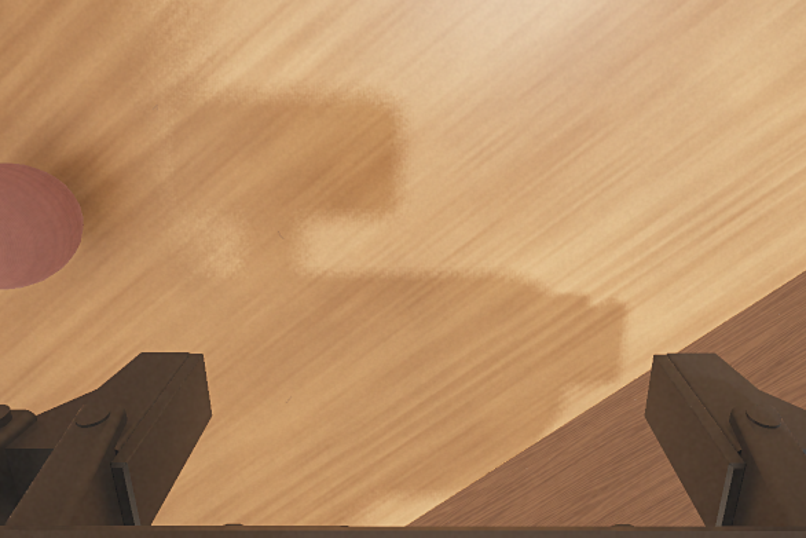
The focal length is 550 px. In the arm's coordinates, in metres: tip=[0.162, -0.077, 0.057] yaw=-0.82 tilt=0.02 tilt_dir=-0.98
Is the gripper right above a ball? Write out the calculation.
Ball: pixel (29, 226)
Where the gripper would land: (425, 271)
Offset right in the image ≈ -0.089 m
Offset up in the image ≈ 0.023 m
Image right, in the arm's axes = (cos(yaw), sin(yaw)) = (cos(-0.82), sin(-0.82)) = (0.682, -0.731)
Image up, in the arm's axes = (-sin(yaw), cos(yaw)) = (0.731, 0.682)
Move = offset right × image right + offset up × image up = -0.089 × (0.682, -0.731) + 0.023 × (0.731, 0.682) = (-0.044, 0.081) m
New position = tip + move = (0.162, -0.077) + (-0.044, 0.081) = (0.118, 0.004) m
Distance to move = √((-0.044)² + 0.081²) = 0.092 m
Lined up (within 0.02 m)? 0.092 ≥ 0.02, so no
